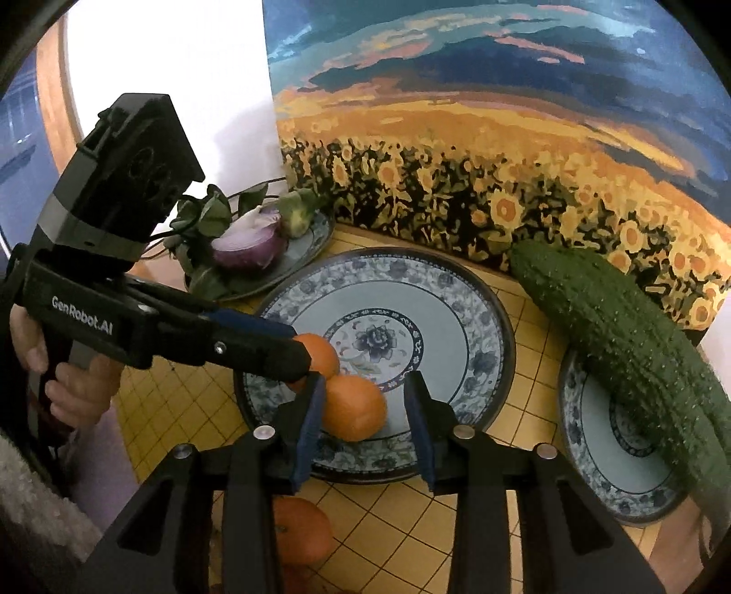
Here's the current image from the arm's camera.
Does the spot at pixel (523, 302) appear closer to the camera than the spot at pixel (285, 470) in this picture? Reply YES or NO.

NO

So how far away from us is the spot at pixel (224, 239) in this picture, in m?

0.217

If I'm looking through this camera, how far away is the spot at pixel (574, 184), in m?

0.140

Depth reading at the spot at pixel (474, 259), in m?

0.232

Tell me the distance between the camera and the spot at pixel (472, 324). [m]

0.173

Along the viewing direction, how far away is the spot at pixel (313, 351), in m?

0.145

